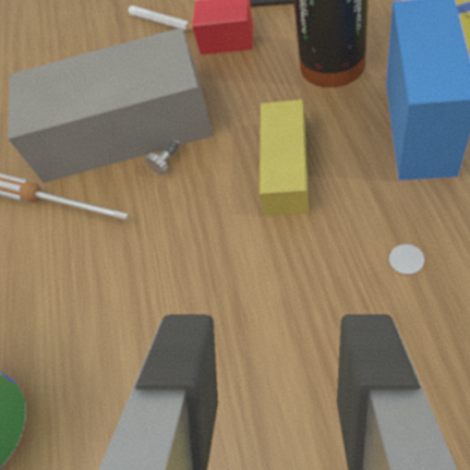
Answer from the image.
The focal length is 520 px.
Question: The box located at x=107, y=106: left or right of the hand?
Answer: Hmm, left.

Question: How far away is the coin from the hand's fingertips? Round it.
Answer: 25 centimeters, roughly.

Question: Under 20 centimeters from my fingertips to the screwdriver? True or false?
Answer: False.

